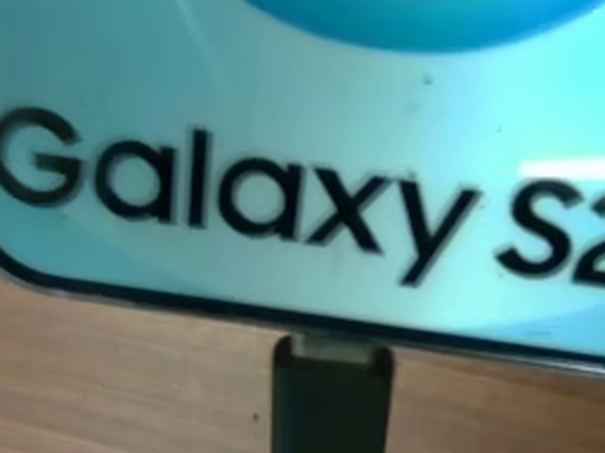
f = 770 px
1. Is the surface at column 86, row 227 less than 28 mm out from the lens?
No.
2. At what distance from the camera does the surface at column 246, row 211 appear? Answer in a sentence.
The surface at column 246, row 211 lies at roughly 62 mm from the camera.
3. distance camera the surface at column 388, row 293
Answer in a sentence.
From the lens, the surface at column 388, row 293 is about 63 mm away.
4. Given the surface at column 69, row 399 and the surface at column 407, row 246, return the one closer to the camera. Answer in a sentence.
Between the surface at column 69, row 399 and the surface at column 407, row 246, the lens is nearest to the surface at column 407, row 246.
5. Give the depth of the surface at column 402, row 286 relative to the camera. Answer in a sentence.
The scene depth at the surface at column 402, row 286 is 62 mm.
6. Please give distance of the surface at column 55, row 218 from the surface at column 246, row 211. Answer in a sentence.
The real-world distance between the surface at column 55, row 218 and the surface at column 246, row 211 is approximately 16 mm.
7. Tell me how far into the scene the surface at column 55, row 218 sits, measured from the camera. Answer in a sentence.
The distance between the camera and the surface at column 55, row 218 comes out to 63 mm.
